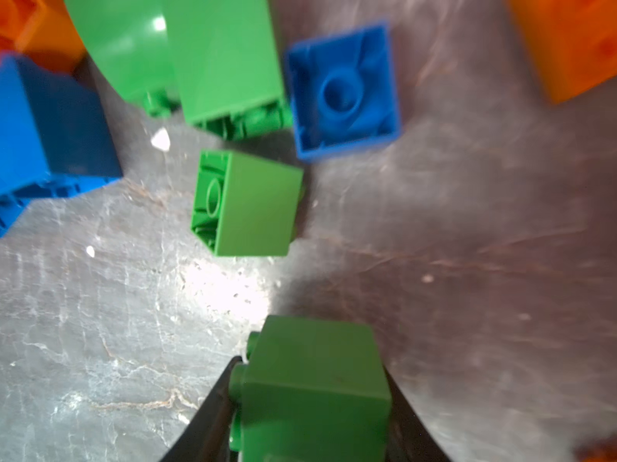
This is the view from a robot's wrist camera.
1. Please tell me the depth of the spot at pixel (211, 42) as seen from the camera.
Around 7 centimetres.
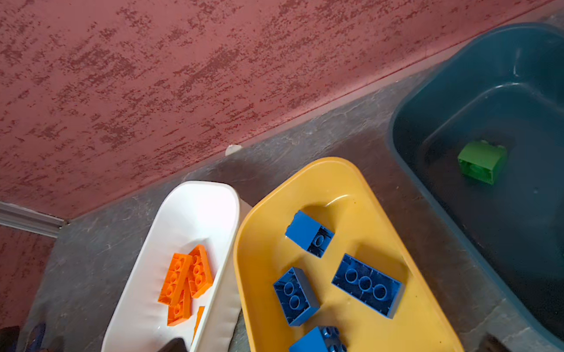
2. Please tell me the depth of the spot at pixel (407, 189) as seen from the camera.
Around 31 centimetres.
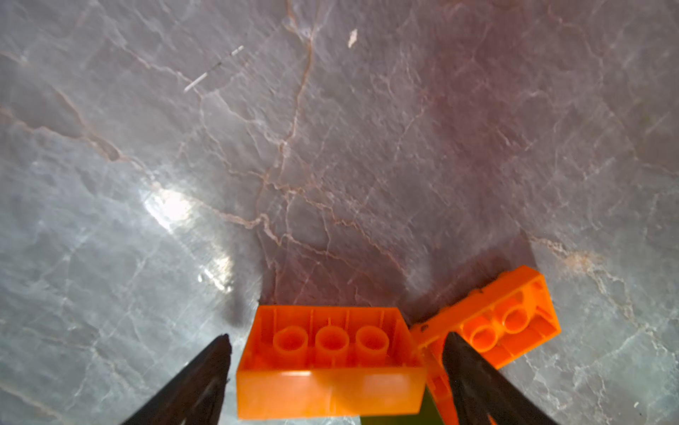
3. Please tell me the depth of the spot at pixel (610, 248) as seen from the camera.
Around 12 centimetres.
